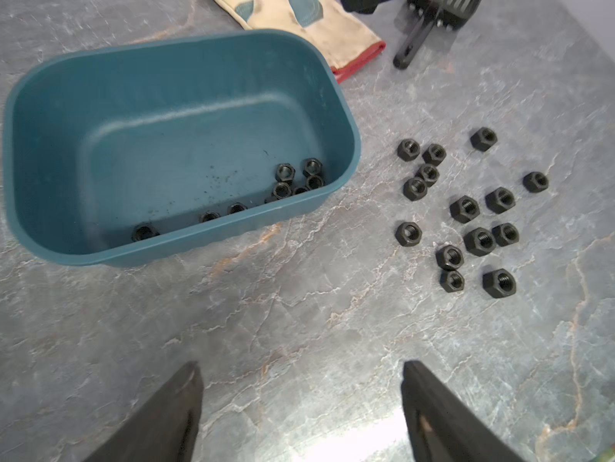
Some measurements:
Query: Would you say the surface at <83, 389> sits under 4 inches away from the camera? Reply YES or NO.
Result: NO
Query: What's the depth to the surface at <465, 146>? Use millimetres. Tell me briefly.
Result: Measured from the camera, the surface at <465, 146> is 319 millimetres away.
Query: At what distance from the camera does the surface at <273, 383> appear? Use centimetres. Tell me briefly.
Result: The range from the camera to the surface at <273, 383> is 20.5 centimetres.
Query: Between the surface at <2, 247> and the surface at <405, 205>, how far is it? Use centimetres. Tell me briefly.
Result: Straight-line distance, the surface at <405, 205> to the surface at <2, 247>: 36.2 centimetres.
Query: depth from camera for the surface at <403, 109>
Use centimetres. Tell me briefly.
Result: In camera coordinates, the surface at <403, 109> has a depth of 32.2 centimetres.
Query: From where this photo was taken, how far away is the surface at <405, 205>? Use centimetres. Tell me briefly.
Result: The surface at <405, 205> appears at a camera distance of 27.9 centimetres.
